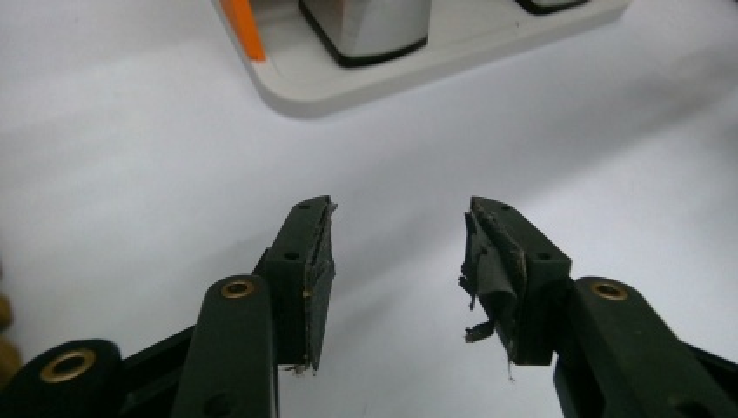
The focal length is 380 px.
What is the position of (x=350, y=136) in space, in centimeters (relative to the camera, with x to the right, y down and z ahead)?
(-0.8, -3.3, 17.1)

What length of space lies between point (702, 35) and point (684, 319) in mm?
200

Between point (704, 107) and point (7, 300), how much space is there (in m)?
0.331

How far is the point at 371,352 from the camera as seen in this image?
13.1 cm

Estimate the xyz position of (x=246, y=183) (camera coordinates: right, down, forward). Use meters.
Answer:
(-0.050, -0.010, 0.154)

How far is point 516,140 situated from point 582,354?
134 mm

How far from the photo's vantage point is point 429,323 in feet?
0.455

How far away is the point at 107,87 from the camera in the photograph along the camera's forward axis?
166 mm

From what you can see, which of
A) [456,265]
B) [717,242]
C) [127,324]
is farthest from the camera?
[717,242]

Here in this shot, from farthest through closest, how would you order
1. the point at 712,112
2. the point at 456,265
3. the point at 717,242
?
the point at 712,112 > the point at 717,242 > the point at 456,265

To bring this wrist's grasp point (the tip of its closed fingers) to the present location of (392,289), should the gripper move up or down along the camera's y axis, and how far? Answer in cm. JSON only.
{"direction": "down", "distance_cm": 2.3}

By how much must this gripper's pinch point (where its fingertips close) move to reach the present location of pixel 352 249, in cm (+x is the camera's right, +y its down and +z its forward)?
(-1.6, 0.8, 3.4)

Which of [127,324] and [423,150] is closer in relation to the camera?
[127,324]

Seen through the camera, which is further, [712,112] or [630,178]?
[712,112]

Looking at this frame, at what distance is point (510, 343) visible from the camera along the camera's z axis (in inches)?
3.04

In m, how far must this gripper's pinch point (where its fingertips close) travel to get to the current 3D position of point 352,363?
0.050

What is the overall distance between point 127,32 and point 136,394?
185mm

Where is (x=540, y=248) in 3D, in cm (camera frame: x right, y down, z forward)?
(3.5, 0.8, 7.7)

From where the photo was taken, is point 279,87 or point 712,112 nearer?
point 279,87

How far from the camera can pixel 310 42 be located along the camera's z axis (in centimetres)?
18.2

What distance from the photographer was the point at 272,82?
0.164 m

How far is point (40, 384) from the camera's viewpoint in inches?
2.04

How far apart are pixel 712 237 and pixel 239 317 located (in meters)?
0.211

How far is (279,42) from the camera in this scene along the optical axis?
179 mm

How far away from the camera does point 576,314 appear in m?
0.068

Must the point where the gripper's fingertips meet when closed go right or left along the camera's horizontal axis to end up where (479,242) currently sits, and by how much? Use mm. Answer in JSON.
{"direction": "right", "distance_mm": 18}

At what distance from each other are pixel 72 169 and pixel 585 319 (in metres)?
0.178
